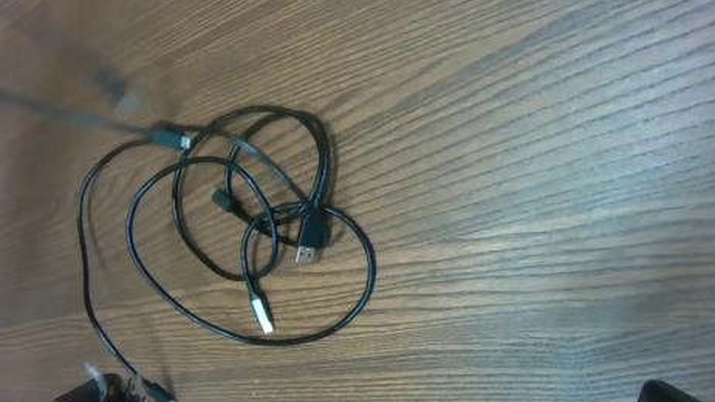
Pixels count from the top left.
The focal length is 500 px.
Can you estimate how far point x=13, y=107 is from point x=561, y=119?
a: 58.6cm
b: 109.2cm
Answer: a
Can you estimate how far point x=423, y=82 is from point x=130, y=254?
a: 8.4cm
b: 64.3cm
c: 32.6cm
d: 16.6cm
Answer: c
Can you estimate how far point x=19, y=300 is from point x=712, y=311?
a: 66.1cm
b: 38.6cm
c: 22.6cm
d: 113.1cm
Answer: a
